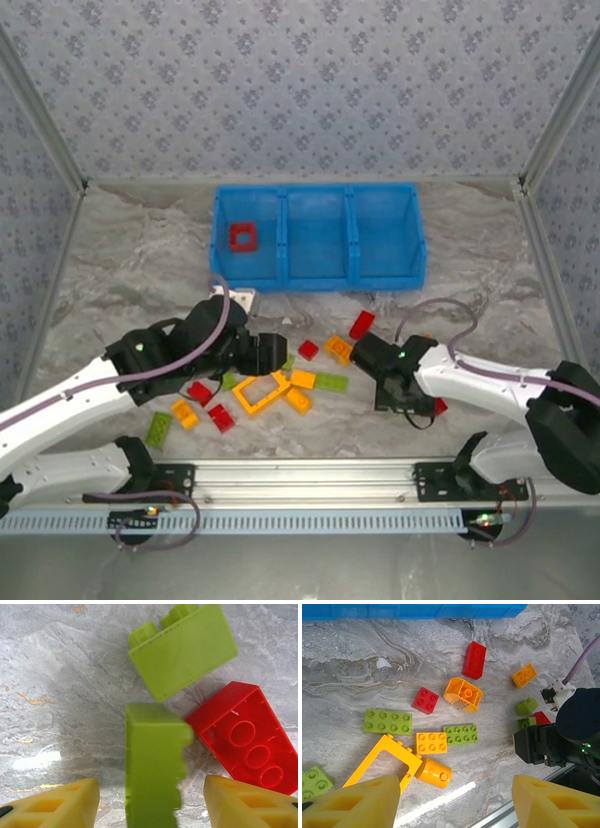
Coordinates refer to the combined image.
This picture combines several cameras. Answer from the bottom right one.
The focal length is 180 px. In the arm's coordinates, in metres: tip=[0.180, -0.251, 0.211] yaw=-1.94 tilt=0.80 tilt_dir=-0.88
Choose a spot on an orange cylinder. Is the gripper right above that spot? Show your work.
Orange cylinder: at (434, 773)
Where the gripper would land: (395, 768)
Offset right in the image ≈ 0.049 m
Offset up in the image ≈ -0.006 m
Image right, in the arm's axes = (cos(yaw), sin(yaw)) = (cos(-1.94), sin(-1.94)) = (-0.361, -0.933)
Image up, in the arm's axes = (-sin(yaw), cos(yaw)) = (0.933, -0.361)
Move = offset right × image right + offset up × image up = 0.049 × (-0.361, -0.933) + (-0.006) × (0.933, -0.361) = (-0.023, -0.044) m
New position = tip + move = (0.180, -0.251) + (-0.023, -0.044) = (0.157, -0.295) m
Length of the move = √((-0.023)² + (-0.044)²) = 0.050 m
Lined up (within 0.02 m)? 0.050 ≥ 0.02, so no
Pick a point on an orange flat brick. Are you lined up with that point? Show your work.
Orange flat brick: at (431, 742)
Where the gripper would land: (395, 768)
Offset right in the image ≈ 0.047 m
Offset up in the image ≈ 0.039 m
Image right, in the arm's axes = (cos(yaw), sin(yaw)) = (cos(-1.94), sin(-1.94)) = (-0.361, -0.933)
Image up, in the arm's axes = (-sin(yaw), cos(yaw)) = (0.933, -0.361)
Move = offset right × image right + offset up × image up = 0.047 × (-0.361, -0.933) + 0.039 × (0.933, -0.361) = (0.019, -0.058) m
New position = tip + move = (0.180, -0.251) + (0.019, -0.058) = (0.199, -0.309) m
Length of the move = √(0.019² + (-0.058)²) = 0.061 m
Lined up (within 0.02 m)? 0.061 ≥ 0.02, so no
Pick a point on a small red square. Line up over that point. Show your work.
Small red square: at (425, 700)
Where the gripper would land: (395, 768)
Offset right in the image ≈ 0.034 m
Offset up in the image ≈ 0.102 m
Image right, in the arm's axes = (cos(yaw), sin(yaw)) = (cos(-1.94), sin(-1.94)) = (-0.361, -0.933)
Image up, in the arm's axes = (-sin(yaw), cos(yaw)) = (0.933, -0.361)
Move = offset right × image right + offset up × image up = 0.034 × (-0.361, -0.933) + 0.102 × (0.933, -0.361) = (0.083, -0.069) m
New position = tip + move = (0.180, -0.251) + (0.083, -0.069) = (0.263, -0.320) m
Length of the move = √(0.083² + (-0.069)²) = 0.108 m
Lined up already (within 0.02 m)? 0.108 ≥ 0.02, so no
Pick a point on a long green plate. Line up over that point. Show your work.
Long green plate: at (388, 721)
Where the gripper would land: (395, 768)
Offset right in the image ≈ -0.018 m
Offset up in the image ≈ 0.065 m
Image right, in the arm's axes = (cos(yaw), sin(yaw)) = (cos(-1.94), sin(-1.94)) = (-0.361, -0.933)
Image up, in the arm's axes = (-sin(yaw), cos(yaw)) = (0.933, -0.361)
Move = offset right × image right + offset up × image up = -0.018 × (-0.361, -0.933) + 0.065 × (0.933, -0.361) = (0.067, -0.007) m
New position = tip + move = (0.180, -0.251) + (0.067, -0.007) = (0.247, -0.258) m
Length of the move = √(0.067² + (-0.007)²) = 0.067 m
Lined up already (within 0.02 m)? 0.067 ≥ 0.02, so no
